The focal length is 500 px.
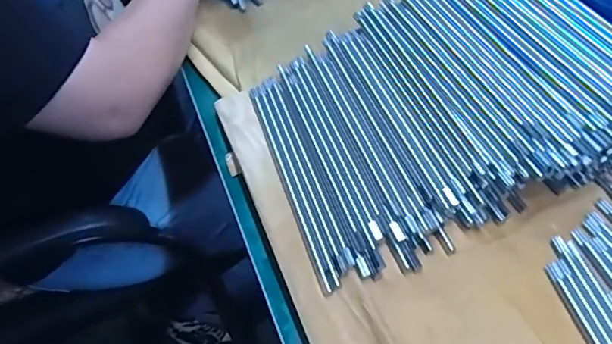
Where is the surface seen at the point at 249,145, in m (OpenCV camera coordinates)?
(-0.053, -0.025, 0.476)

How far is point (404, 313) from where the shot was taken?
376mm

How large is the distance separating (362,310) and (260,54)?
1.071ft

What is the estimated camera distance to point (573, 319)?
365 mm

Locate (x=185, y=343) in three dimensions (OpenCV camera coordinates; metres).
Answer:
(-0.251, 0.356, 1.043)

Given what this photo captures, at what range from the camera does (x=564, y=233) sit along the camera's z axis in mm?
412

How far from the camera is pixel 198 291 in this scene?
34.27 inches

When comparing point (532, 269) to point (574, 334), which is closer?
point (574, 334)

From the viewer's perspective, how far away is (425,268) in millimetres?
398

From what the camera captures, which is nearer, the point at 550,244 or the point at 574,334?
the point at 574,334

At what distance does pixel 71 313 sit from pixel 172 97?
0.36 meters

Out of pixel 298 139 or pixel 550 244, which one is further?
pixel 298 139

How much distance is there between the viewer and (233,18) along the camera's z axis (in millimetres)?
631

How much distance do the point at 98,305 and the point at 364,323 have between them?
20.60 inches

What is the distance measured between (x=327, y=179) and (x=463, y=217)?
0.397 ft

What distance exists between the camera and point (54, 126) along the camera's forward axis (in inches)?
17.69

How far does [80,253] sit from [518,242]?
544mm

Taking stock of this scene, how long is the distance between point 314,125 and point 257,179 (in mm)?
83

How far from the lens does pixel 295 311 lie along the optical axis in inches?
14.85

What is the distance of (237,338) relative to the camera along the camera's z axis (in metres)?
1.08

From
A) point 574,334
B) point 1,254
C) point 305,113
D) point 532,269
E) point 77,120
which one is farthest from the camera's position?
point 1,254

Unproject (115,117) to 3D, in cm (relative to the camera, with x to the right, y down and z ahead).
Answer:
(-17.8, -5.1, 47.1)

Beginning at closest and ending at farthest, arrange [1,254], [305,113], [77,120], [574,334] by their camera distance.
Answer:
[574,334]
[77,120]
[305,113]
[1,254]
